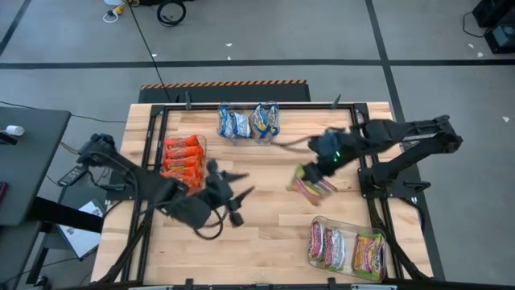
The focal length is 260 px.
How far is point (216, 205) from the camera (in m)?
0.593
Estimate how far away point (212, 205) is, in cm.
60.5
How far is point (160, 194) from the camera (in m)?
0.579
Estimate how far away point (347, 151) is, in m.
0.606
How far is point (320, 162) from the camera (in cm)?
70.0
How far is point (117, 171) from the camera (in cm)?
60.1
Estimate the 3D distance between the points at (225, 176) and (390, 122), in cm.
42.2
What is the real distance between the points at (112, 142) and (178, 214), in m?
0.314
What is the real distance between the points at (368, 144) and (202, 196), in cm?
41.1
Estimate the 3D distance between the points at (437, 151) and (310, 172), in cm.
37.1
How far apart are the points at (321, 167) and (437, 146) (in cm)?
32.8
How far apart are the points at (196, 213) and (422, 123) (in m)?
0.570
